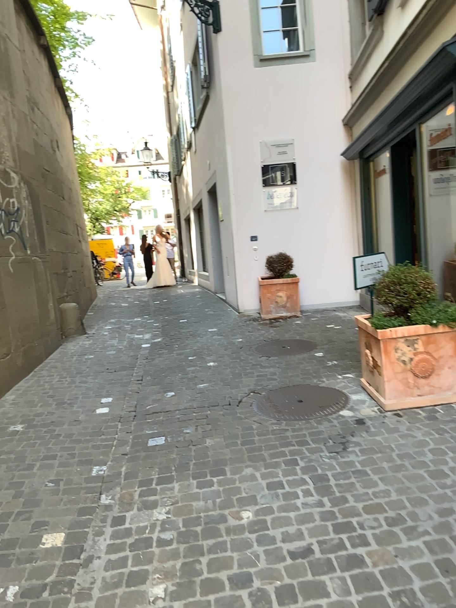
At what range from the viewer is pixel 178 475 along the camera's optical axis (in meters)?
2.84

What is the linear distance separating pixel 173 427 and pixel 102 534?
1.19 metres

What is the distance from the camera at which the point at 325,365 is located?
180 inches

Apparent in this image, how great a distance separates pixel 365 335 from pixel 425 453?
3.22 feet

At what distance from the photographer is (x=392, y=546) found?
6.78 ft

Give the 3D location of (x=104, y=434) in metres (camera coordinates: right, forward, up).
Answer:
(-0.85, 3.48, -0.91)

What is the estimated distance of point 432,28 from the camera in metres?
3.96

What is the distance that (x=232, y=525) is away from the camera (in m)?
2.33

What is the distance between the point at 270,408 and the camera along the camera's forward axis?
12.1 feet

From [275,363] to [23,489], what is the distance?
2.60 m

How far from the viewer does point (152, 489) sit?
2719 mm

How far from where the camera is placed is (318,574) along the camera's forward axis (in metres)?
1.96

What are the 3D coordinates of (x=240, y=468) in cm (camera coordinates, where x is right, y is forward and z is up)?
(6, 285, -93)

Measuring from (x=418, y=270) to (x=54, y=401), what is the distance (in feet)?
9.88

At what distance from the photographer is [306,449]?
9.82 feet

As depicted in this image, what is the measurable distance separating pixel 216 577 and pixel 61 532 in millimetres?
839

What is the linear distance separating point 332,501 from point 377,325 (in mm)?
1376

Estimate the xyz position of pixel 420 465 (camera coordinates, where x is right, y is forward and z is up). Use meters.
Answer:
(1.00, 2.65, -0.85)
